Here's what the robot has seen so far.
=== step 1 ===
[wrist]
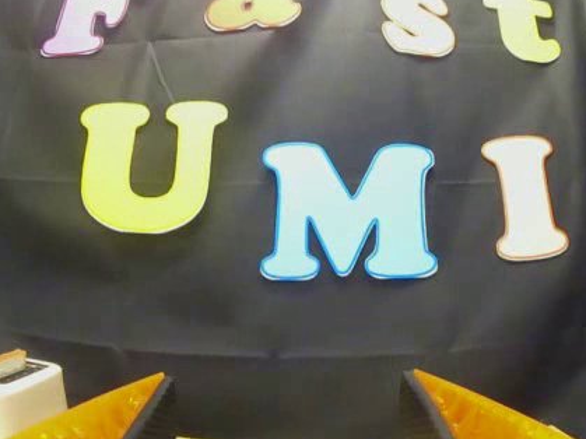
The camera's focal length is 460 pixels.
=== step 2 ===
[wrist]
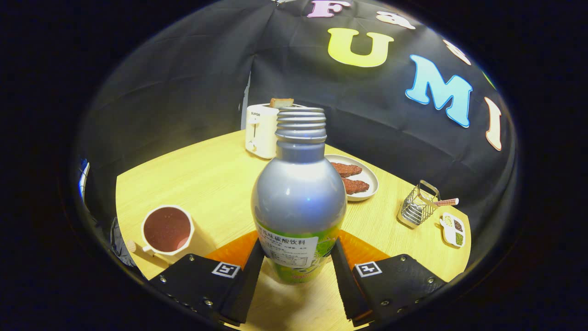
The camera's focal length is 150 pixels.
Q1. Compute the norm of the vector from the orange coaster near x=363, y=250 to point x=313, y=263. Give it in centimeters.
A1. 4.2 centimetres

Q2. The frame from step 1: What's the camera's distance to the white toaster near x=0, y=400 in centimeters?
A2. 50.1 centimetres

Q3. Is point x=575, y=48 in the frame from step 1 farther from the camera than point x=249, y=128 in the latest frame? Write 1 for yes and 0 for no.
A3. 1

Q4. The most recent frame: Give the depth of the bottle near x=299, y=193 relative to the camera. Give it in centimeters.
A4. 7.6 centimetres

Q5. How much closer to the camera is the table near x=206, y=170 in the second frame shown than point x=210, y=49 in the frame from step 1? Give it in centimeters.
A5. 60.4 centimetres

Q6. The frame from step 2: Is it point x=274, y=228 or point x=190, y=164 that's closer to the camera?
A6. point x=274, y=228

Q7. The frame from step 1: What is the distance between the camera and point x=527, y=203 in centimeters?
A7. 84.9 centimetres

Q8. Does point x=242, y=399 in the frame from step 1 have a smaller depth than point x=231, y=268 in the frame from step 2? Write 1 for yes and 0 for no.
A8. 0

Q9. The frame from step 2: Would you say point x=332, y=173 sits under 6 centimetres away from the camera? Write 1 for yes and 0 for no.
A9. 0

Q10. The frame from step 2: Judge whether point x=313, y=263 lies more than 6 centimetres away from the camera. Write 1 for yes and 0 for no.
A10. 1

